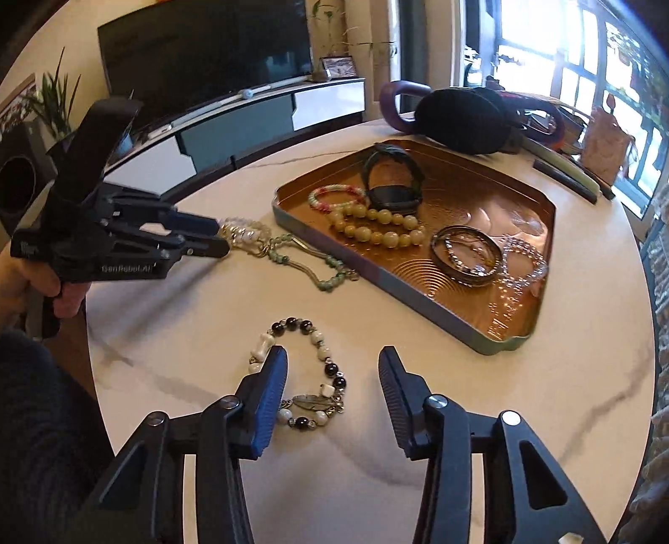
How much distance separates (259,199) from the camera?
0.278m

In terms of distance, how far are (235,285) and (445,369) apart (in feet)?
0.528

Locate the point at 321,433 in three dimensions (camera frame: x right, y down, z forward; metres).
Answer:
(-0.007, 0.085, 0.117)

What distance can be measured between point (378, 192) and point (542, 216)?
0.691 feet

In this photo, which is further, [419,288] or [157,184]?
[157,184]

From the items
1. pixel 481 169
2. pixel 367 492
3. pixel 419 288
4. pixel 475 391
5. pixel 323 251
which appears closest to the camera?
pixel 367 492

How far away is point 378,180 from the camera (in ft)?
0.945

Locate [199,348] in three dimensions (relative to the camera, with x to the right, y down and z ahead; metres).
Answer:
(-0.092, 0.052, 0.155)

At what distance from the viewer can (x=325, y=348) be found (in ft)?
0.485

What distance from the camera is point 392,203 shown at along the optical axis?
226 mm

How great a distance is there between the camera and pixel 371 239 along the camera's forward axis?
0.207 m

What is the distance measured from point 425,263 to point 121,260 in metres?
0.211

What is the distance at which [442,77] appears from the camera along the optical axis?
147.3 centimetres

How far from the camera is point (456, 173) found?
0.300 metres

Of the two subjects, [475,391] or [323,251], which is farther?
[323,251]

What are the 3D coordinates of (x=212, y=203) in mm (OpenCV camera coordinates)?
(-149, -86, 285)

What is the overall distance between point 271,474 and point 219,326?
0.346 feet

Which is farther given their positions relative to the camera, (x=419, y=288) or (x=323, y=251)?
(x=323, y=251)

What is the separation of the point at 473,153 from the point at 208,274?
413 mm

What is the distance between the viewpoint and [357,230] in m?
0.210

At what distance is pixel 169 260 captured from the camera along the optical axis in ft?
0.464

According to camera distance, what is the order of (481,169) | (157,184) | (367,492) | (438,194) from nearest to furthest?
(367,492)
(438,194)
(481,169)
(157,184)

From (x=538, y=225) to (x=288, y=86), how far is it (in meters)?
1.388
